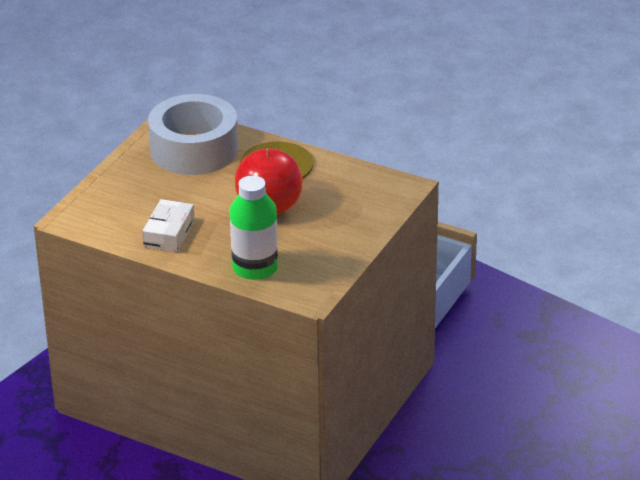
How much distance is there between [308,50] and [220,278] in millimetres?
2734

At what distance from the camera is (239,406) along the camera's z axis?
8.281 ft

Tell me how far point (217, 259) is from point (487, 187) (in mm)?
2245

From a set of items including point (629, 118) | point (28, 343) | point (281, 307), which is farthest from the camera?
point (629, 118)

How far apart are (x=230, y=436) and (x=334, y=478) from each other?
0.447 ft

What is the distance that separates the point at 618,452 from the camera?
2.625 metres

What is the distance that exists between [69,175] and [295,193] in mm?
2271

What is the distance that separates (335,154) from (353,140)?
2175mm

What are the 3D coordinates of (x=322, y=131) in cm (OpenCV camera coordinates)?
(0.6, -25.0, 484.5)

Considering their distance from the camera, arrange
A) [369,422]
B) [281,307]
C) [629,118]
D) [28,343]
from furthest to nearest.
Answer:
[629,118] → [28,343] → [369,422] → [281,307]

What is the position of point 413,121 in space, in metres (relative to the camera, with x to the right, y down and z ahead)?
(0.216, -0.274, 4.873)

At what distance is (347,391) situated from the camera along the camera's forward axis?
2.509m

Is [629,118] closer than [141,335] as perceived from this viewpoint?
No

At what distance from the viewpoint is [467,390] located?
8.932 ft

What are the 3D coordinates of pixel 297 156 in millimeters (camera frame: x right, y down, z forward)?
(-28, -104, 2633)

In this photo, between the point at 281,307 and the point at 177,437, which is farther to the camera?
the point at 177,437

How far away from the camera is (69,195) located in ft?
8.460

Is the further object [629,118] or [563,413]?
[629,118]

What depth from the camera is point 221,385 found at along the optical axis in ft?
8.264

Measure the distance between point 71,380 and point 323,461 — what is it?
0.357 m

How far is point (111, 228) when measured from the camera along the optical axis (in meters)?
2.524

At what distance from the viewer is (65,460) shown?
262.6cm

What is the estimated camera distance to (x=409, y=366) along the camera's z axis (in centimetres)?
268.4
